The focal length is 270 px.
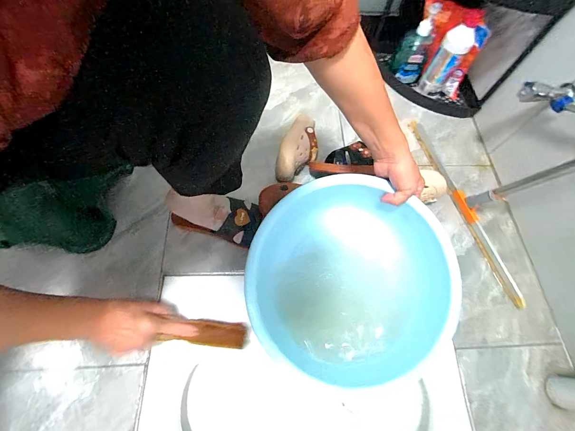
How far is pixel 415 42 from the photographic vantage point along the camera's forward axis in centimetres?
69.1

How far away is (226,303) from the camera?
520mm

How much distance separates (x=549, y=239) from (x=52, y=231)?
95.0cm

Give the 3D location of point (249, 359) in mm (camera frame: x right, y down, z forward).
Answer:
(-75, 285, 539)

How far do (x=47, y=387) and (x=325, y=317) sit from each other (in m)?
0.47

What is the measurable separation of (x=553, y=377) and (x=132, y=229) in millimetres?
823

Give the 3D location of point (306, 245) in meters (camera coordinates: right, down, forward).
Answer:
(0.038, 0.060, 0.538)

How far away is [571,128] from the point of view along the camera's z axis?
19.49 inches

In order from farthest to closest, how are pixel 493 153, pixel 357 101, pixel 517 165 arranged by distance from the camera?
pixel 493 153
pixel 517 165
pixel 357 101

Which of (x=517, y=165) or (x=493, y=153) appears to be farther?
(x=493, y=153)

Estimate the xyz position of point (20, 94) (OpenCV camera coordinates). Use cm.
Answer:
(-16.0, -7.2, 16.3)

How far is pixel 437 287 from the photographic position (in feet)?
1.41

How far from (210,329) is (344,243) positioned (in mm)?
287

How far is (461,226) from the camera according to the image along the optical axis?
0.61 meters

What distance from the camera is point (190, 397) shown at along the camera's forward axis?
1.608 ft

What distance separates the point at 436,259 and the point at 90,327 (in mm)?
510

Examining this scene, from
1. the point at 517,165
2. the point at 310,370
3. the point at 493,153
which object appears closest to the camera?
the point at 310,370

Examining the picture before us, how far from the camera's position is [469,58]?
675mm

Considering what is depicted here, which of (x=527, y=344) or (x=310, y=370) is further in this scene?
(x=527, y=344)

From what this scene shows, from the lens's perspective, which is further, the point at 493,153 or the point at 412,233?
the point at 493,153

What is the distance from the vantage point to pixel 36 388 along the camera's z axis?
440 mm

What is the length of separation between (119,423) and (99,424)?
0.03m

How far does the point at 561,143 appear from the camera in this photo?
0.52 m
